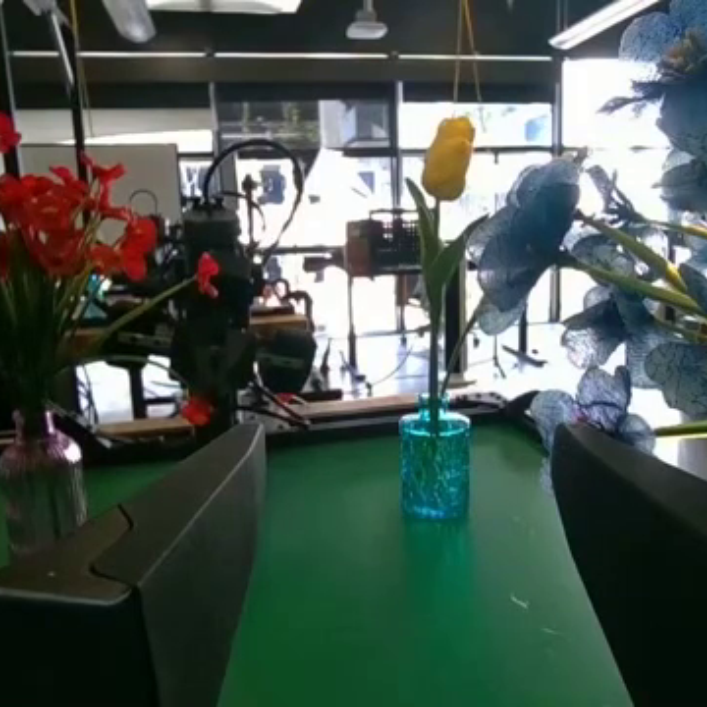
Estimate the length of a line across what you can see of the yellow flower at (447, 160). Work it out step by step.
Real span ≈ 5.6 cm
Opposite edges: (439, 199), (456, 118)
Span in the image = √((456 − 439)² + (199 − 118)²) = 83 px
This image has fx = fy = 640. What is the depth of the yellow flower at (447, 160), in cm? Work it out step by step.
Depth = focal length × real span ÷ span in the image = 640 × 5.6 ÷ 83 = 43.2 cm
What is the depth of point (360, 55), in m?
4.538
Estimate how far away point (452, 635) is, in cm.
39.9
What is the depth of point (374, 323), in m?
4.522
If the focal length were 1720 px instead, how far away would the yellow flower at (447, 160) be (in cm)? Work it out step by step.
Depth = focal length × real span ÷ span in the image = 1720 × 5.6 ÷ 83 = 116.0 cm
